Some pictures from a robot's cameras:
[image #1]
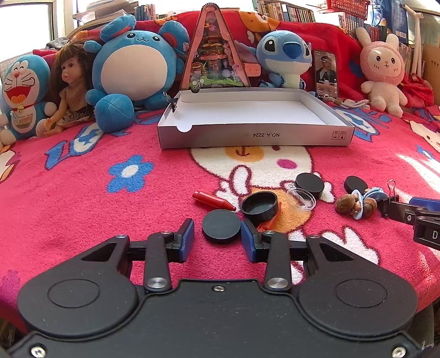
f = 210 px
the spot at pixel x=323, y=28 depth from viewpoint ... 18.1 inches.
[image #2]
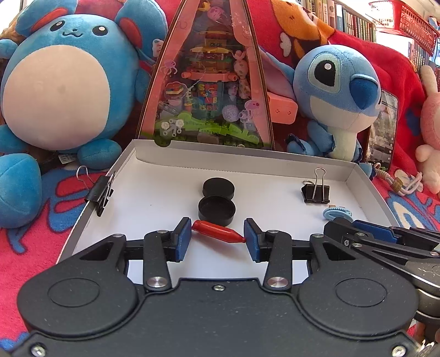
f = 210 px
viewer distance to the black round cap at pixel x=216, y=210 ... 7.3 inches.
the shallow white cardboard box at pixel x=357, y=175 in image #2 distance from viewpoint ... 9.2 inches.
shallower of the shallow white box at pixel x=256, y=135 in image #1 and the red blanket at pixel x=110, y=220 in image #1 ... The red blanket.
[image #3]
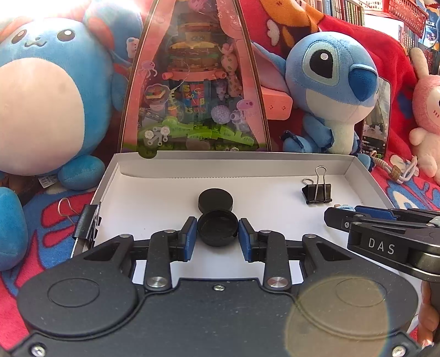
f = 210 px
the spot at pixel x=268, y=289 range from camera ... 2.2 inches.
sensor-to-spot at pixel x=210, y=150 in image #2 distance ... 9.3 inches.
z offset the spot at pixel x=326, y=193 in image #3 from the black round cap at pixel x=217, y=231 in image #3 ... 1.7 inches.
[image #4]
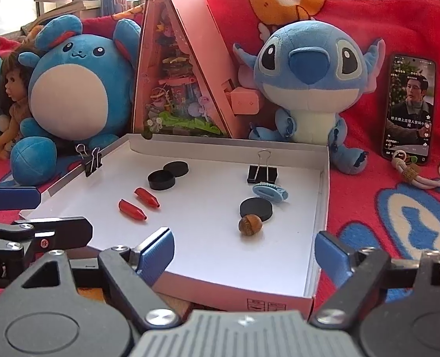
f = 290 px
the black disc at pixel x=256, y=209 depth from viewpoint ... 11.6 inches.
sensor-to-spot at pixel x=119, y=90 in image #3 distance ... 7.3 inches.
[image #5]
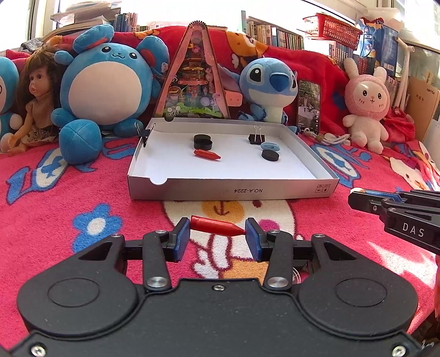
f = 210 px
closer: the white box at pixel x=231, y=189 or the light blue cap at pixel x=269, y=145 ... The white box.
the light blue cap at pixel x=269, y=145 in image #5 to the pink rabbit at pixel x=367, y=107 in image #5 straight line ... 15.9 inches.
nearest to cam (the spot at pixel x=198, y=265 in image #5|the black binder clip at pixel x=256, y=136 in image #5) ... The spot at pixel x=198, y=265 in image #5.
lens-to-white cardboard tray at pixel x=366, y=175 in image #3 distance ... 8.4 inches.
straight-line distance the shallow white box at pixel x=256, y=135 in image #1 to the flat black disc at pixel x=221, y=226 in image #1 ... 6.0 inches.
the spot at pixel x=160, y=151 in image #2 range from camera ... 9.3 inches.
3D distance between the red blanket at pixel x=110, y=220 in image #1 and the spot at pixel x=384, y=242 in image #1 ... 10.8 inches.
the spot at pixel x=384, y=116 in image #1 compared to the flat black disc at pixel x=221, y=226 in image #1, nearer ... The flat black disc at pixel x=221, y=226 in image #1.
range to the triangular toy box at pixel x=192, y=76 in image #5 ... 15.9 inches.
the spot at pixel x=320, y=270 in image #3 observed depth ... 2.4 inches.
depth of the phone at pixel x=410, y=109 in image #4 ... 13.9 inches.
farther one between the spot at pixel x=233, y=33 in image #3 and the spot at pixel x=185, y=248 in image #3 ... The spot at pixel x=233, y=33 in image #3.
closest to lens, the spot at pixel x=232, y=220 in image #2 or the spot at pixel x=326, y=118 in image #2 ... The spot at pixel x=232, y=220 in image #2.
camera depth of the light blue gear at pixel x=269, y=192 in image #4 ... 12.3 inches.
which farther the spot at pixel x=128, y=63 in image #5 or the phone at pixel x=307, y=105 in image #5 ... The phone at pixel x=307, y=105 in image #5.
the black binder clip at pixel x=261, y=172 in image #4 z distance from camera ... 13.7 inches.
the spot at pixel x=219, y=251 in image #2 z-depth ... 6.3 inches.
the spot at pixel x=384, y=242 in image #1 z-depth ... 5.7 inches.
